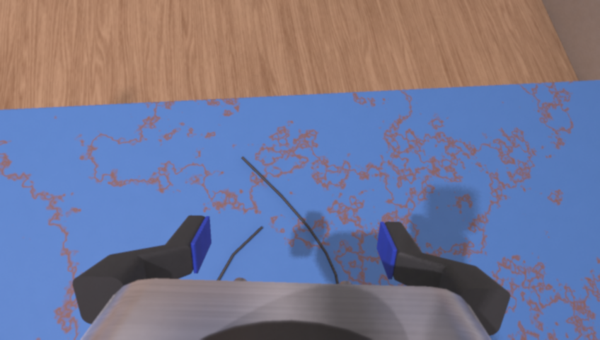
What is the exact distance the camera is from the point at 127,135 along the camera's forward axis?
13.32 inches

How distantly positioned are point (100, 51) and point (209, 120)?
1083 millimetres

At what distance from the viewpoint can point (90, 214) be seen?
0.309 metres

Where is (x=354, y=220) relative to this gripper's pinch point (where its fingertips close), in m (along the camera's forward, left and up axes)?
(0.193, -0.061, -0.024)

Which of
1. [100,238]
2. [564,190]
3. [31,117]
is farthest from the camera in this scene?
[564,190]

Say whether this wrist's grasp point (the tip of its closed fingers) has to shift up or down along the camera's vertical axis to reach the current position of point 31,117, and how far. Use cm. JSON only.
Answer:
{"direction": "up", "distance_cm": 8.3}

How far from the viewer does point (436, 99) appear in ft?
1.399

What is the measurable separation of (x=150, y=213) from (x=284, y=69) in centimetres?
106.8

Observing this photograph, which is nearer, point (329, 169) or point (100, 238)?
point (100, 238)

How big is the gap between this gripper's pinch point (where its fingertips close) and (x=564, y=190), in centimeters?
42.8

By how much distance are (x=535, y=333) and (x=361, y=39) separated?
1.288 metres

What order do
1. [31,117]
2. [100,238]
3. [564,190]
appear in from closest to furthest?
[100,238] < [31,117] < [564,190]

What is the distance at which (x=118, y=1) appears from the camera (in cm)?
124.6

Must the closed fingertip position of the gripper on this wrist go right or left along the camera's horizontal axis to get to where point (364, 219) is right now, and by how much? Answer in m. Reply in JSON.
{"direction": "right", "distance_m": 0.073}

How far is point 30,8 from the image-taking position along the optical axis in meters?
1.172

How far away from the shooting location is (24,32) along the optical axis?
1140mm

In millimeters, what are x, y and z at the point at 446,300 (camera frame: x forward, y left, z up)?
(96, -43, -38)

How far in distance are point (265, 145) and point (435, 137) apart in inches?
8.37

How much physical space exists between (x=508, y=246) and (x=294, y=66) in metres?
1.083

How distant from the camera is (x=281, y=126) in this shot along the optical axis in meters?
0.374

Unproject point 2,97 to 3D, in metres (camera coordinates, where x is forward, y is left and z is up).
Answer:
(1.059, 0.966, 0.235)

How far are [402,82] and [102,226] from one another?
130.2cm

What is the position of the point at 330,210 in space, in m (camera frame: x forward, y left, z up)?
(0.353, -0.033, -0.044)

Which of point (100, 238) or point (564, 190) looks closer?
point (100, 238)

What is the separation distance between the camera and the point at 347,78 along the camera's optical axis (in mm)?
1330

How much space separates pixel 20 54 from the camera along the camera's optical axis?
111.3cm
